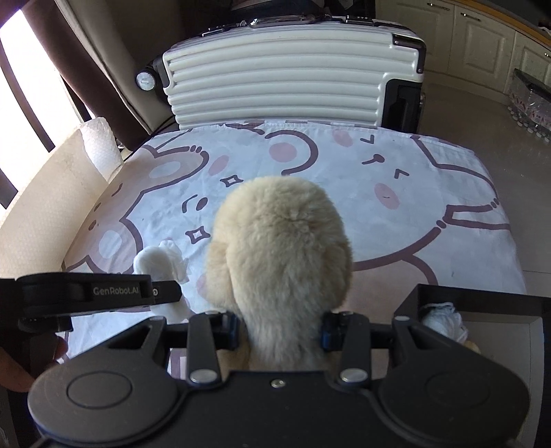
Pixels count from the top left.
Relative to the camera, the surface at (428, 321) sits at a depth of 16.6cm.
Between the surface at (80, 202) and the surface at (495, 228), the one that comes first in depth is the surface at (495, 228).
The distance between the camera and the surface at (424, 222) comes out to 28.5cm.
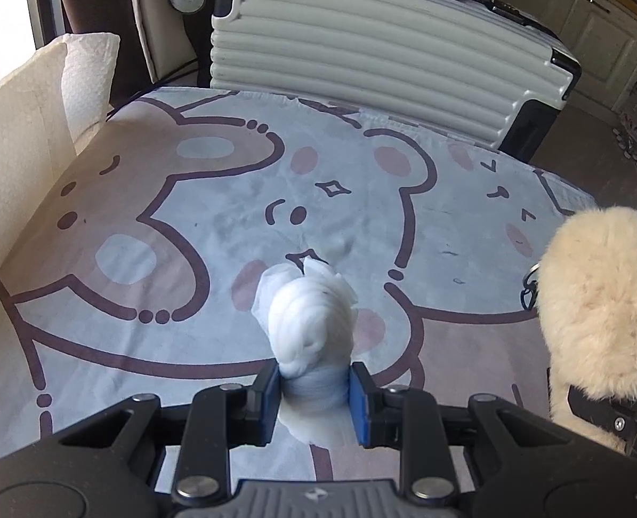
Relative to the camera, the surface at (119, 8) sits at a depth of 37.6cm.
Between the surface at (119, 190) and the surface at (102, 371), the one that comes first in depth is the surface at (102, 371).
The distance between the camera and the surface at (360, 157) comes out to 45.2cm.
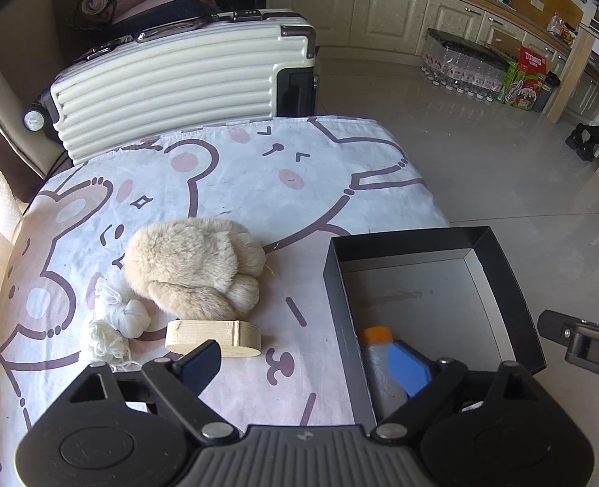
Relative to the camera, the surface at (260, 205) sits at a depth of 38.4cm.
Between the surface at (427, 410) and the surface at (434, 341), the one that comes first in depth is the surface at (427, 410).
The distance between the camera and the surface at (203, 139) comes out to 46.1cm.
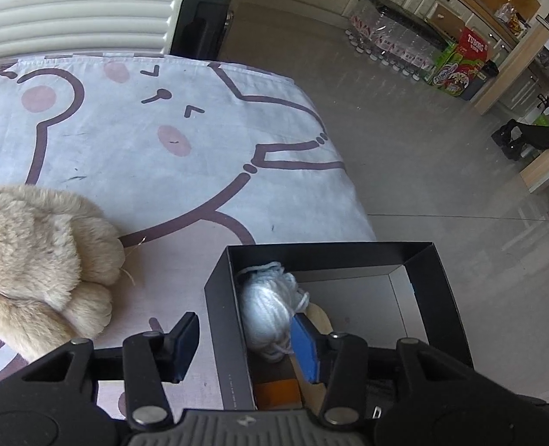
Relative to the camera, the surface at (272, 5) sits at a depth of 110.0cm.
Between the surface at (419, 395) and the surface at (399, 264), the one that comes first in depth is the surface at (419, 395).
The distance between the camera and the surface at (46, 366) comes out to 6.7cm.
